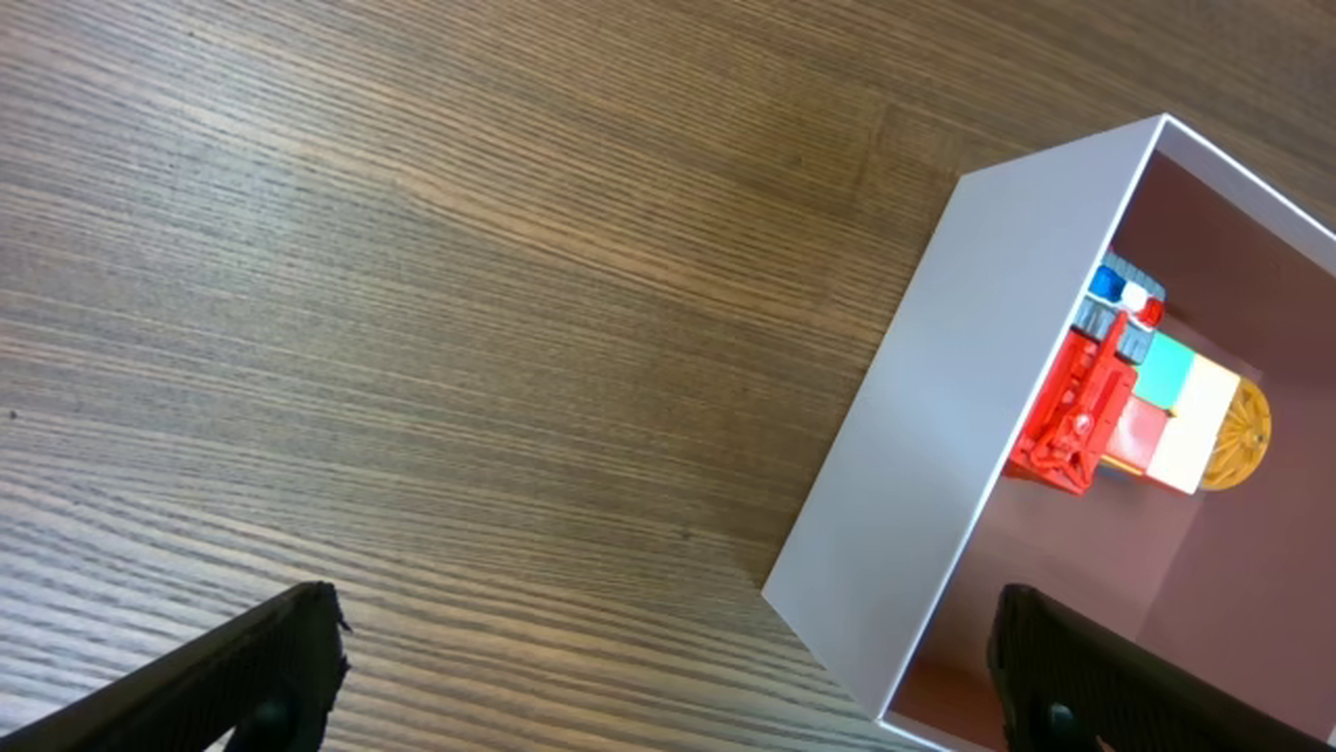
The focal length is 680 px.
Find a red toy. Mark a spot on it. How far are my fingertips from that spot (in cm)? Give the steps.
Where the fingertips would meet: at (663, 618), depth ≈ 9.5 cm
Red toy: at (1092, 379), depth ≈ 21.5 cm
Forward = object depth - fingertip depth = 21.5 - 9.5 = 12.0 cm
Right of the fingertips ≈ 13.6 cm
Down from the fingertips ≈ -3.3 cm
Straight-line distance = √(forward² + right² + down²) = √(12.0² + 13.6² + (-3.3)²) = 18.4 cm
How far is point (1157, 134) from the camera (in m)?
0.186
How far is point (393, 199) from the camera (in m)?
0.232
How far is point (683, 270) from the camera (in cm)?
25.6
